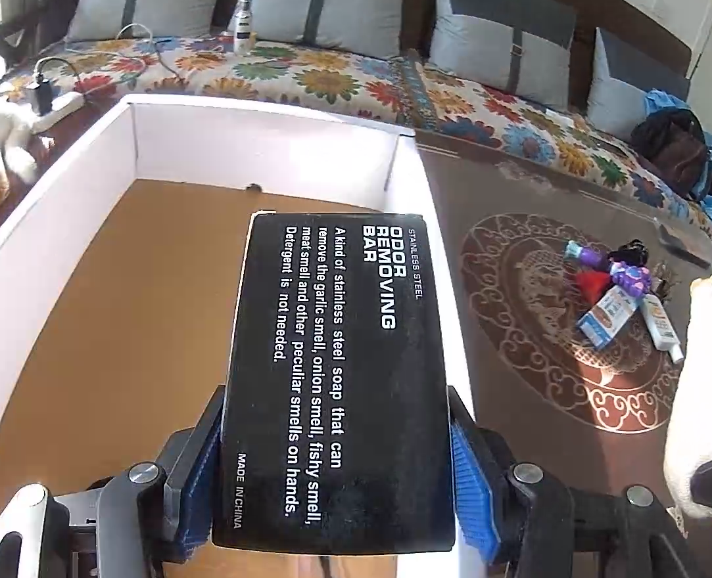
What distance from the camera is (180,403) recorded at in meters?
0.253

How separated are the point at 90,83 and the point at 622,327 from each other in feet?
3.759

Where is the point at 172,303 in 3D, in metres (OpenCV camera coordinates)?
(-0.148, 0.011, 0.305)

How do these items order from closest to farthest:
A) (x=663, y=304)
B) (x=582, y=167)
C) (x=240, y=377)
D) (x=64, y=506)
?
(x=64, y=506), (x=240, y=377), (x=663, y=304), (x=582, y=167)

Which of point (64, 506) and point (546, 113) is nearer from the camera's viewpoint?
point (64, 506)

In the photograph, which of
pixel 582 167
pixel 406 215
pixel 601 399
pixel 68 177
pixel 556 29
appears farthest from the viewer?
pixel 556 29

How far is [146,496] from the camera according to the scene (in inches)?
2.71

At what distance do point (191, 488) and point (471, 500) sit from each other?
62mm

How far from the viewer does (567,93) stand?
4.050ft

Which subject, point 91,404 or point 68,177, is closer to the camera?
point 91,404

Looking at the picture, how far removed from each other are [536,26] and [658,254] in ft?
3.271

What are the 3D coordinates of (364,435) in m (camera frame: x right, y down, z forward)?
(0.002, 0.036, 0.095)

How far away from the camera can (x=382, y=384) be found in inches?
4.05

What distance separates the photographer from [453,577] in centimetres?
13.7

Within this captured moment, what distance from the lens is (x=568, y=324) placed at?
15.74 inches

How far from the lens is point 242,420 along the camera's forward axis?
95 mm

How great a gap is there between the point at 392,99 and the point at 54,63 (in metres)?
0.997

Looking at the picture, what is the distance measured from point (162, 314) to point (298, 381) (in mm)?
237

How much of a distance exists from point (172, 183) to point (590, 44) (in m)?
1.632

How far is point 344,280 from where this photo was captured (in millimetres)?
117

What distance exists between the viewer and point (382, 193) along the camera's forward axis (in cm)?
41.5

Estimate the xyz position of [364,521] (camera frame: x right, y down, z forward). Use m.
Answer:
(0.003, 0.055, 0.084)
